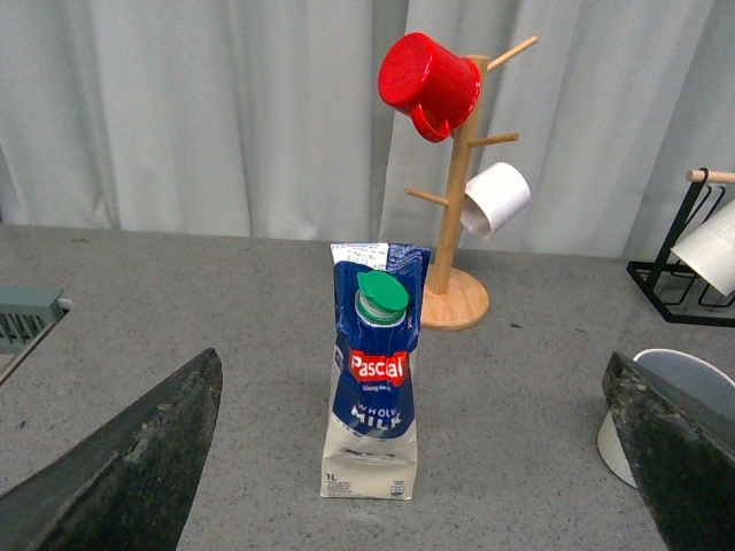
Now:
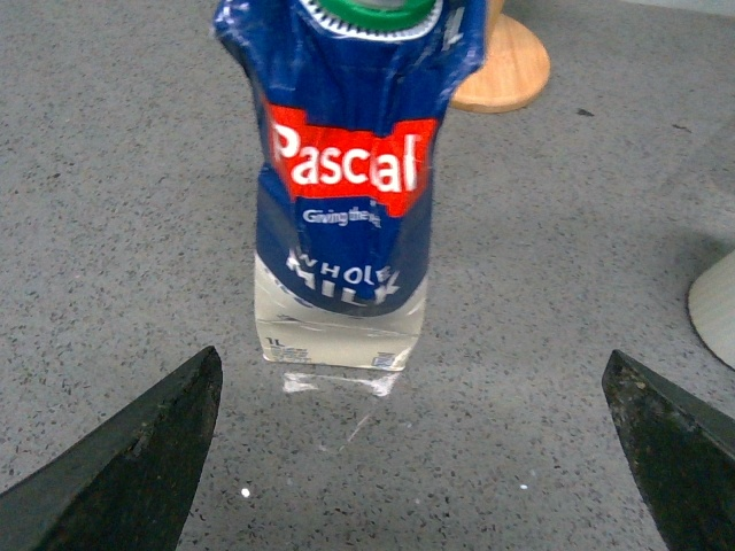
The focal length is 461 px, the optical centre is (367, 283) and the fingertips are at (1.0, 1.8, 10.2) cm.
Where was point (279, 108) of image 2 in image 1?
[355, 351]
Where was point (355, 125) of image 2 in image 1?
[379, 354]
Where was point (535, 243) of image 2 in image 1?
[491, 412]
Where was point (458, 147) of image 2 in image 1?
[434, 354]
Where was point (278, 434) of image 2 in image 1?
[333, 545]
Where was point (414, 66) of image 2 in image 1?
[398, 333]
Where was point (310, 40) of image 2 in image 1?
[364, 329]
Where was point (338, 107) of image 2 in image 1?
[373, 348]
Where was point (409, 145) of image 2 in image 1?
[399, 360]
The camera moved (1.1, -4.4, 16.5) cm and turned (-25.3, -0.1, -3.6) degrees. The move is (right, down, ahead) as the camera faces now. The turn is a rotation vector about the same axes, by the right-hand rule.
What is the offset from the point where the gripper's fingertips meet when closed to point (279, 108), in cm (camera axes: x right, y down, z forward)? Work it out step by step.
In image 1: (355, 351)
Lens distortion: small
Corrected for the turn = (355, 351) rotated by (25.3, 0.1, 3.6) degrees = (358, 142)
Shift in x = 358 - 279 = 79 px
Pixels from centre = 358 - 367 = -9 px
Depth = (focal length · move right - pixels from centre · move ahead) / shift = (461 · 1.1 - (-9) · 16.5) / 79 = (507.1 - (-148.5)) / 79 = 655.6 / 79 = 8.3 cm
Right of the camera = (x - centre x) · depth / focal length = (279 - 367) · 8.3 / 461 = -1.6 cm
Down from the camera = (y - centre y) · depth / focal length = (108 - 283) · 8.3 / 461 = -3.2 cm
From the fingertips = (right, down, depth) - fingertips = (-1.6, -3.2, 8.3) - (1.0, 1.8, 10.2) = (-2.6, -5.0, -1.9) cm
If I closed now, would that point be between the fingertips? no
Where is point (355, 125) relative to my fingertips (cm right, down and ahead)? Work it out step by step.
In image 1: (379, 354)
Lens distortion: small
Corrected for the turn = (379, 354) rotated by (25.3, 0.1, 3.6) degrees = (382, 147)
Shift in x = 382 - 355 = 27 px
Pixels from centre = 382 - 367 = 15 px
Depth = (focal length · move right - pixels from centre · move ahead) / shift = (461 · 1.1 - 15 · 16.5) / 27 = (507.1 - 247.5) / 27 = 259.6 / 27 = 9.6 cm
Right of the camera = (x - centre x) · depth / focal length = (355 - 367) · 9.6 / 461 = -0.2 cm
Down from the camera = (y - centre y) · depth / focal length = (125 - 283) · 9.6 / 461 = -3.3 cm
From the fingertips = (right, down, depth) - fingertips = (-0.2, -3.3, 9.6) - (1.0, 1.8, 10.2) = (-1.2, -5.1, -0.6) cm
If I closed now, would that point be between the fingertips? no
